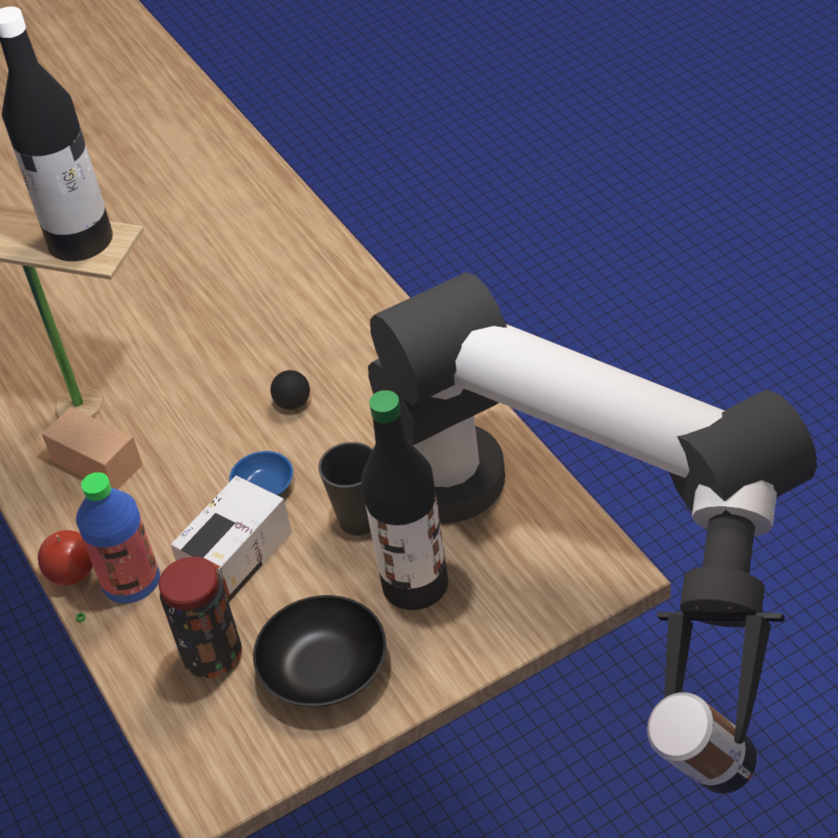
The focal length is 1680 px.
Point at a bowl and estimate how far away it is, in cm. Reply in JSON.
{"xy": [265, 471], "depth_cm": 204.3}
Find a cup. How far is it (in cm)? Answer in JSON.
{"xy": [346, 484], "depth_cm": 197.0}
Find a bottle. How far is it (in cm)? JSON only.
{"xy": [116, 541], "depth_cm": 185.3}
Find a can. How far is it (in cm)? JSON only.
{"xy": [700, 743], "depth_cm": 154.6}
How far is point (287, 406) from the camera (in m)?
2.091
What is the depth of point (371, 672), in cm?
180.9
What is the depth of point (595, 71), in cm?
369.6
